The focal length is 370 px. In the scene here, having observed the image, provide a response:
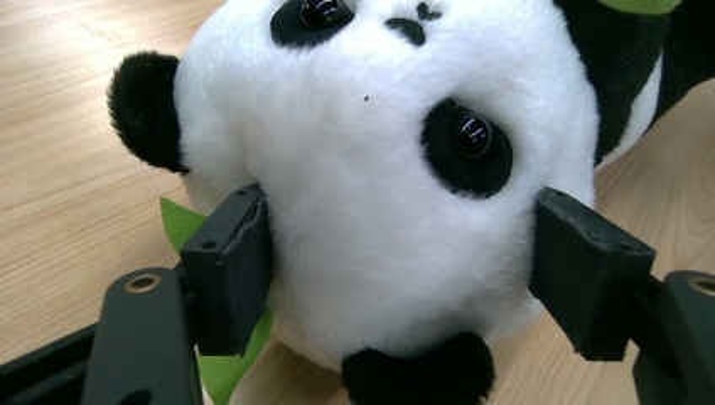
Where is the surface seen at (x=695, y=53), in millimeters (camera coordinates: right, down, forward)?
(135, -60, 145)

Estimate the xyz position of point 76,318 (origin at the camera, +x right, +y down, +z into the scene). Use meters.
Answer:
(-0.097, 0.040, 0.125)

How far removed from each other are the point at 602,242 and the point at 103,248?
0.532 ft

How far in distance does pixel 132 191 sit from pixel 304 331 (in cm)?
10.5

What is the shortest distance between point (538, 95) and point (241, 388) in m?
0.13

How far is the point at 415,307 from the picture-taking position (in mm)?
91

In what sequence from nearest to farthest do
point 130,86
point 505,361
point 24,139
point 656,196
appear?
point 130,86 < point 505,361 < point 24,139 < point 656,196

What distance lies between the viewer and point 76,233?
143 millimetres

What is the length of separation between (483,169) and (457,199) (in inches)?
0.43

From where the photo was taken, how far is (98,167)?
16.3 centimetres

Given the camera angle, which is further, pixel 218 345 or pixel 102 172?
pixel 102 172

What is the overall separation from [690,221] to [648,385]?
8.07 inches

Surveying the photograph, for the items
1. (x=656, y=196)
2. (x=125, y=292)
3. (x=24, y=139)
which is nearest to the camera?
(x=125, y=292)

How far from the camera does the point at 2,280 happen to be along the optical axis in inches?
5.05

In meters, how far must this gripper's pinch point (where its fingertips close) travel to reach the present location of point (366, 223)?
0.02

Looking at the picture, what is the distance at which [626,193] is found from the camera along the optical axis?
21.4 cm

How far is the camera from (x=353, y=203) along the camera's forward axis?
0.293 ft

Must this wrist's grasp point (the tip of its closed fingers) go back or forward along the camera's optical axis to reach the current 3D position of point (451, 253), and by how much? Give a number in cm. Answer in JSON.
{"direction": "back", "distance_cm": 2.2}

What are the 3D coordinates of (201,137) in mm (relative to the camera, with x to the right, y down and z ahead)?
(-49, -21, 115)

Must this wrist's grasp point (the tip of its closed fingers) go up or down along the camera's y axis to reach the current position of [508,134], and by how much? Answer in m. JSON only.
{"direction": "up", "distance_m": 0.020}

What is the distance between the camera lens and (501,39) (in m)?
0.09

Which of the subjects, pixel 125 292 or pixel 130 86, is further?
pixel 130 86

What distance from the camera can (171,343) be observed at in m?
0.05

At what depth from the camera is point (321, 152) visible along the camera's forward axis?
9.0cm

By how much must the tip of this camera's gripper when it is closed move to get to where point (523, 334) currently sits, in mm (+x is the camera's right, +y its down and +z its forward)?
(59, 53, 39)

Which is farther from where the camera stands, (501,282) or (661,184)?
(661,184)

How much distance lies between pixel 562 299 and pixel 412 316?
34mm
